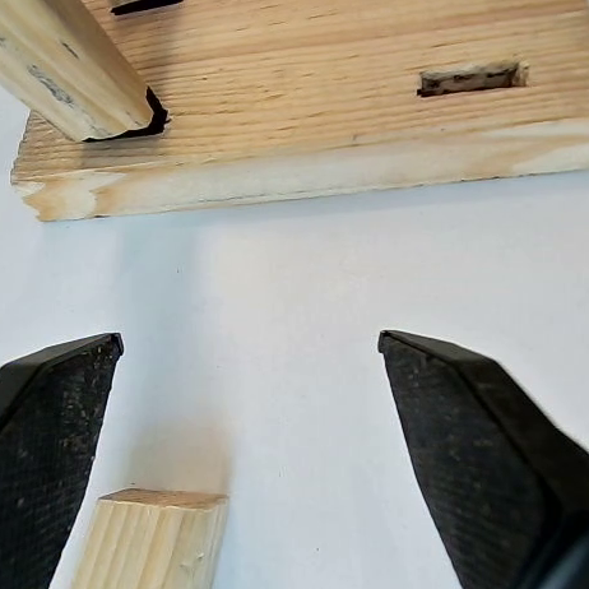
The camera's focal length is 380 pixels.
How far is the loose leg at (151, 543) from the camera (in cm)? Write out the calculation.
True size ≈ 3.9 cm
Opposite edges: (86, 543), (219, 543)
Size in the image = 219 − 86 = 133 px
Distance from the camera = focal length × true size / size in the image = 380 × 3.9 / 133 = 11.1 cm
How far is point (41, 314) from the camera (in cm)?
17.0
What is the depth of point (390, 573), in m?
0.109
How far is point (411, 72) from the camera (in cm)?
14.1
